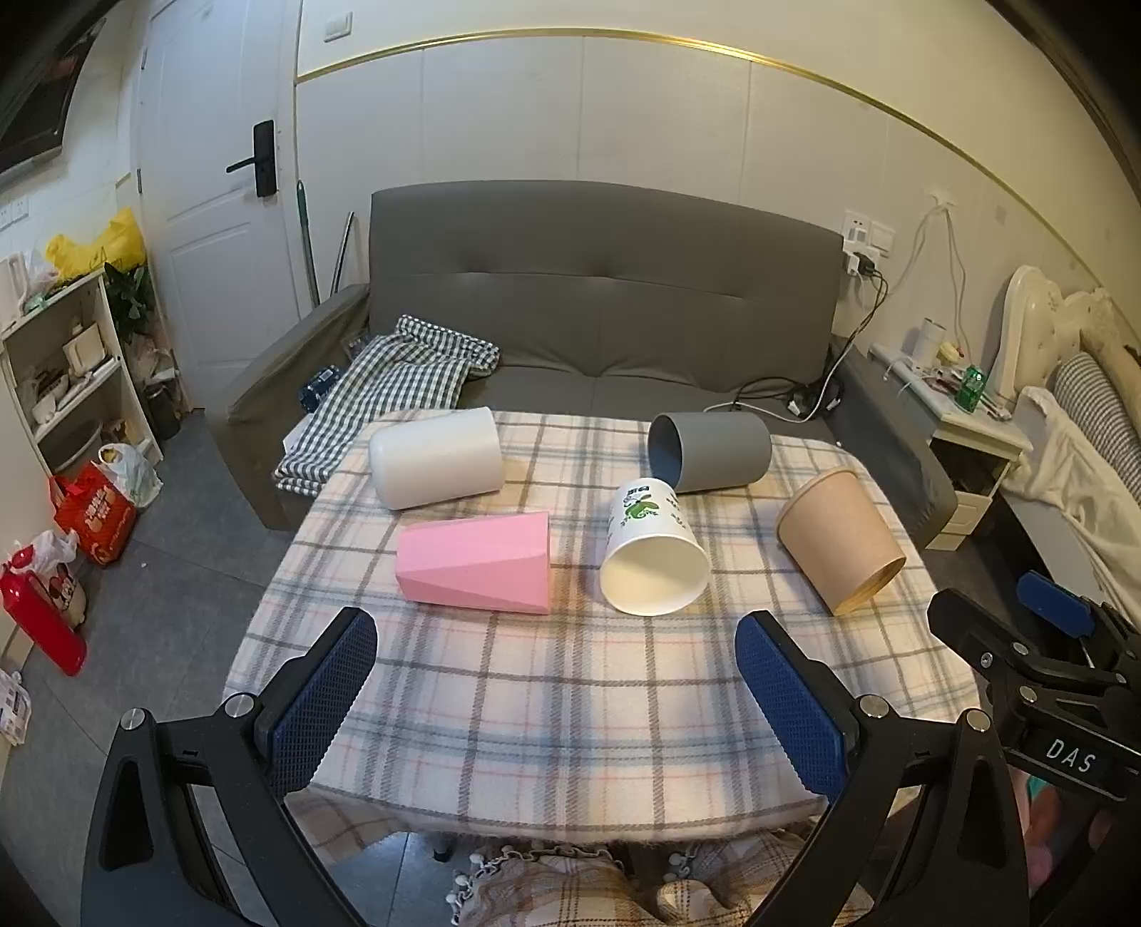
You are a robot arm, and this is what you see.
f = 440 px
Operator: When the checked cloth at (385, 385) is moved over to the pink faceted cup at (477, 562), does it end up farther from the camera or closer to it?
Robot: closer
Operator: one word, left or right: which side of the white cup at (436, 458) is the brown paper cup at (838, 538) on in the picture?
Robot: right
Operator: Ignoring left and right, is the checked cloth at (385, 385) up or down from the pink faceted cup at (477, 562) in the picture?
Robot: up
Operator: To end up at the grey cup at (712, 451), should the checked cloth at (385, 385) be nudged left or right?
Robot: right
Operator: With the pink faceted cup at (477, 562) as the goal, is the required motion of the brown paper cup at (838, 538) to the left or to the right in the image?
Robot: left
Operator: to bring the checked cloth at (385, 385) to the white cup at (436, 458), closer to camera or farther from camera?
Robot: closer
